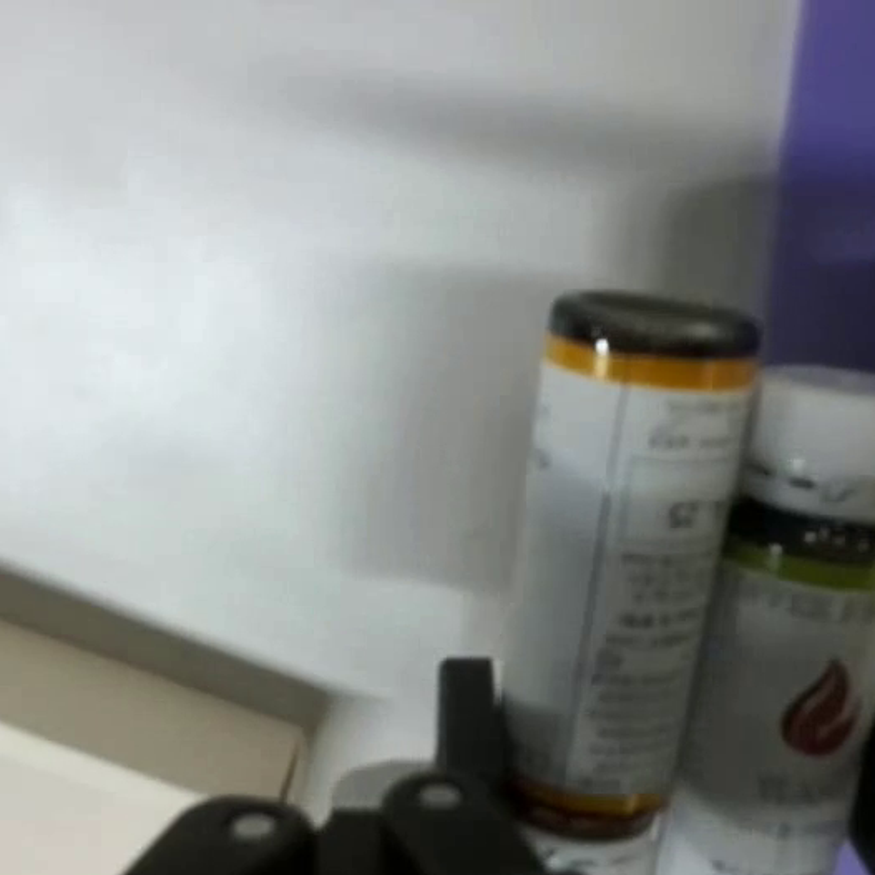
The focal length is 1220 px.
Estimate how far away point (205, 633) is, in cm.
19.6
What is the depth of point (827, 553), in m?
0.14
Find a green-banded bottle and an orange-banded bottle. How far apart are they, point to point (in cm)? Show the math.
Green-banded bottle: at (794, 693), depth ≈ 14.6 cm
Orange-banded bottle: at (628, 560), depth ≈ 13.8 cm
Difference across the image ≈ 2.6 cm
Depth difference = 14.6 - 13.8 = 0.8 cm
Total distance = √(difference across the image² + depth difference²) = √(2.6² + 0.8²) = 2.7 cm
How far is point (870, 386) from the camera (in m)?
0.14
